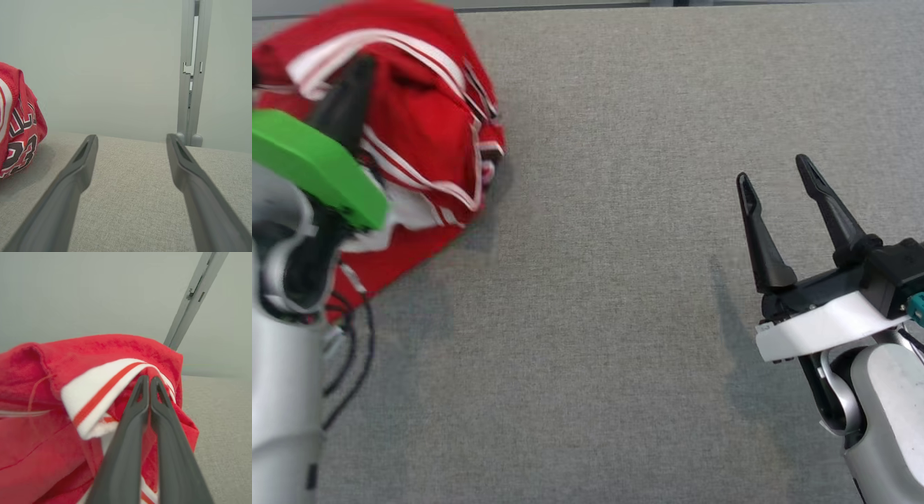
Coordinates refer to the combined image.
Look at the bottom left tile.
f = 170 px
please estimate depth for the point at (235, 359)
76.8 cm
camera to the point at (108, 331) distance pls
56.2 cm
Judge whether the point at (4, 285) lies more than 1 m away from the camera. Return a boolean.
false
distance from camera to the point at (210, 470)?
26.3 cm
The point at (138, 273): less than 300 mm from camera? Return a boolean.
false
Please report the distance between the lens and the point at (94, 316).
51.8 cm
